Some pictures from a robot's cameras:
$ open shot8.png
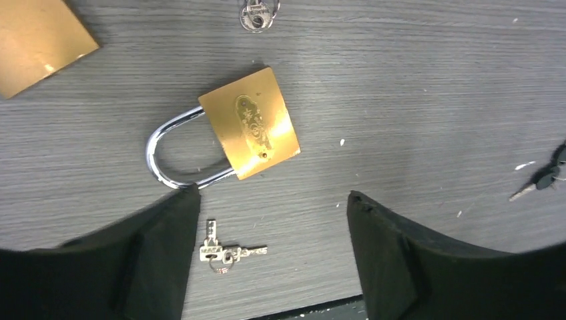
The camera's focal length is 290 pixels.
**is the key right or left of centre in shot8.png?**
Right.

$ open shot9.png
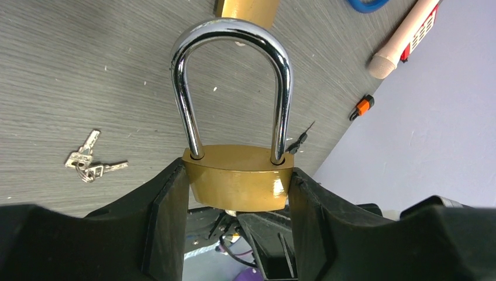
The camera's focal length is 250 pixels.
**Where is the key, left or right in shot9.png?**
Left.

